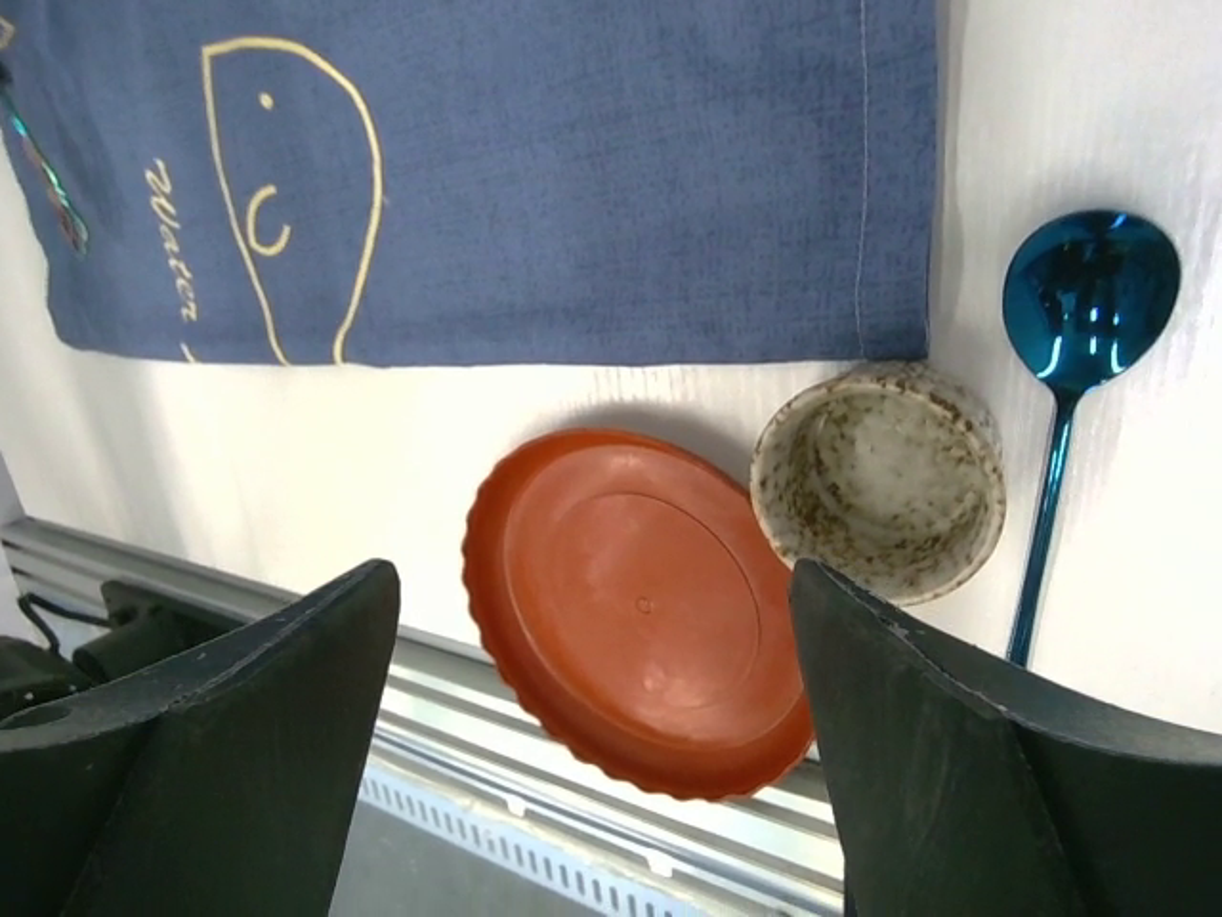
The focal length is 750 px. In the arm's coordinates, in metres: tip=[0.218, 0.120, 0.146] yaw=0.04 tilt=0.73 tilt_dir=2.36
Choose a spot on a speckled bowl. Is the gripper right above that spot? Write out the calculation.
Speckled bowl: pixel (879, 478)
Where the gripper would land: (765, 432)
Gap right in the image ≈ 0.029 m
Gap up in the image ≈ -0.020 m
Image right, in the arm's axes = (cos(yaw), sin(yaw)) = (cos(0.04), sin(0.04)) = (0.999, 0.040)
Image up, in the arm's axes = (-sin(yaw), cos(yaw)) = (-0.040, 0.999)
Move = gap right * image right + gap up * image up = 0.029 * (0.999, 0.040) + (-0.020) * (-0.040, 0.999) = (0.030, -0.019) m
New position = tip + move = (0.218, 0.120) + (0.030, -0.019) = (0.248, 0.101) m
Length of the move = sqrt(0.030^2 + (-0.019)^2) = 0.036 m
Lined up (within 0.02 m)? 0.036 >= 0.02, so no
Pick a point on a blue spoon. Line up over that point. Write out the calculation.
Blue spoon: pixel (1089, 297)
Where the gripper would land: (765, 432)
Gap right in the image ≈ 0.077 m
Gap up in the image ≈ 0.046 m
Image right, in the arm's axes = (cos(yaw), sin(yaw)) = (cos(0.04), sin(0.04)) = (0.999, 0.040)
Image up, in the arm's axes = (-sin(yaw), cos(yaw)) = (-0.040, 0.999)
Move = gap right * image right + gap up * image up = 0.077 * (0.999, 0.040) + 0.046 * (-0.040, 0.999) = (0.075, 0.049) m
New position = tip + move = (0.218, 0.120) + (0.075, 0.049) = (0.293, 0.169) m
Length of the move = sqrt(0.075^2 + 0.049^2) = 0.090 m
Lined up to begin with (within 0.02 m)? 0.090 >= 0.02, so no
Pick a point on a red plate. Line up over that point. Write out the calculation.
Red plate: pixel (640, 614)
Where the gripper would land: (765, 432)
Gap right in the image ≈ -0.063 m
Gap up in the image ≈ -0.107 m
Image right, in the arm's axes = (cos(yaw), sin(yaw)) = (cos(0.04), sin(0.04)) = (0.999, 0.040)
Image up, in the arm's axes = (-sin(yaw), cos(yaw)) = (-0.040, 0.999)
Move = gap right * image right + gap up * image up = -0.063 * (0.999, 0.040) + (-0.107) * (-0.040, 0.999) = (-0.059, -0.109) m
New position = tip + move = (0.218, 0.120) + (-0.059, -0.109) = (0.159, 0.011) m
Length of the move = sqrt((-0.059)^2 + (-0.109)^2) = 0.124 m
Lined up to begin with (within 0.02 m)? 0.124 >= 0.02, so no
